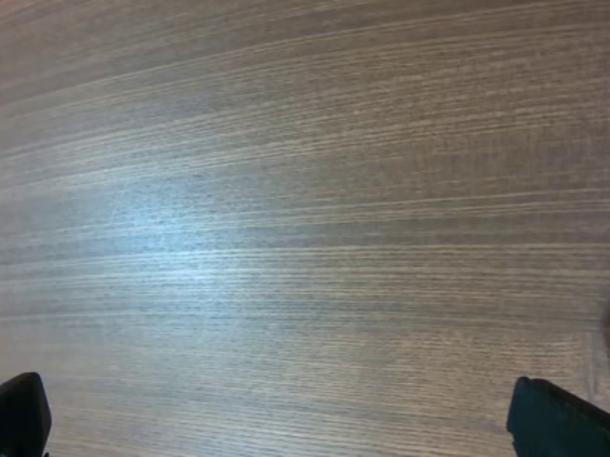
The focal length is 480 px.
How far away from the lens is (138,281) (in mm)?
340

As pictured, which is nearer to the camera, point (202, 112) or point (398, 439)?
point (398, 439)

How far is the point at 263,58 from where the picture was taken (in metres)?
0.31

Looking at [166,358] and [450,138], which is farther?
[166,358]

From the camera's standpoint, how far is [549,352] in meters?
0.25

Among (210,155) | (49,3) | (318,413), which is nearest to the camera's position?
(318,413)

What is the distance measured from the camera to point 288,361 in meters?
0.30

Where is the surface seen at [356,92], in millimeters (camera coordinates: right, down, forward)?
(31, -81, 286)

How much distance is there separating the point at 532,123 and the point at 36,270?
0.37 metres

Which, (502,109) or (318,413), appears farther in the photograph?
(318,413)

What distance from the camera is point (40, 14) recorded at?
0.38 m

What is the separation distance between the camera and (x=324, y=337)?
0.29 m

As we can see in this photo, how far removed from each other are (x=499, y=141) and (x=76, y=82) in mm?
310

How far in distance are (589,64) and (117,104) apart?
0.30 m

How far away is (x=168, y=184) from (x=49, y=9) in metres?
0.19

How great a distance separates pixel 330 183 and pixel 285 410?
14.2 cm

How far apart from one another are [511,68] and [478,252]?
0.10 meters

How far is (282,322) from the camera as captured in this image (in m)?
0.30

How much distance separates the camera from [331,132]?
29.2 centimetres

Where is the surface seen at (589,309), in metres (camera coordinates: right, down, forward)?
(0.141, 0.040, 0.242)

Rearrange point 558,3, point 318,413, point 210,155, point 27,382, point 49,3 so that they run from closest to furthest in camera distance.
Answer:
1. point 27,382
2. point 558,3
3. point 318,413
4. point 210,155
5. point 49,3

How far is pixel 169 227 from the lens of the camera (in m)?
0.33

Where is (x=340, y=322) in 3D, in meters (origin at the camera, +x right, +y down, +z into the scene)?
(0.021, 0.056, 0.286)
